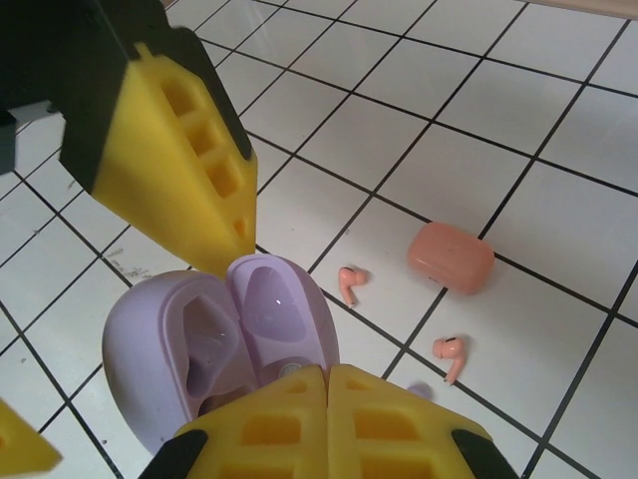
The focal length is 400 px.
> Is the lilac charging case seen at (189,349) nearer than 0.2 m to the camera or not?
A: Yes
B: No
A
> am i right that the closed salmon-pink case seen at (451,257) is further from camera than point (526,156)
A: Yes
B: No
B
> Which of the two, the desk seen at (558,130) or point (328,345), is further from the camera?
A: point (328,345)
B: the desk seen at (558,130)
B
> Figure out whether point (288,373) or point (269,48) is nearer the camera.
A: point (269,48)
B: point (288,373)
B
> Please estimate how far the closed salmon-pink case seen at (451,257) lies from the desk seen at (558,130).
A: 0.338 m
B: 0.169 m
B
> Estimate the distance between the camera and point (274,88).
A: 0.895 m
B: 0.242 m
C: 0.465 m
C
